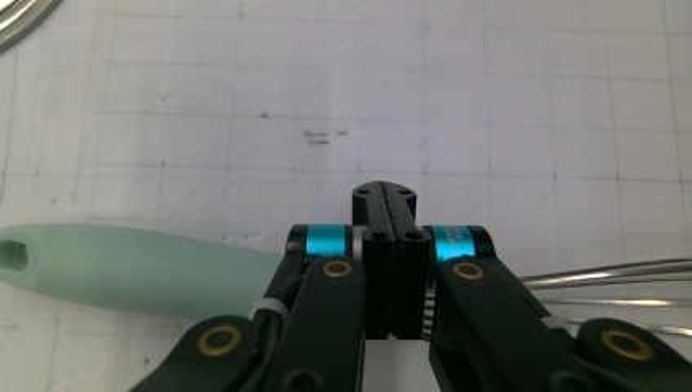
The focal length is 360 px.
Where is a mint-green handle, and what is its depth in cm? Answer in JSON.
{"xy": [131, 270], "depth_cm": 10.7}
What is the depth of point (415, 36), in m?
0.136
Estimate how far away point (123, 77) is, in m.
0.132
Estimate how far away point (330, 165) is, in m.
0.129
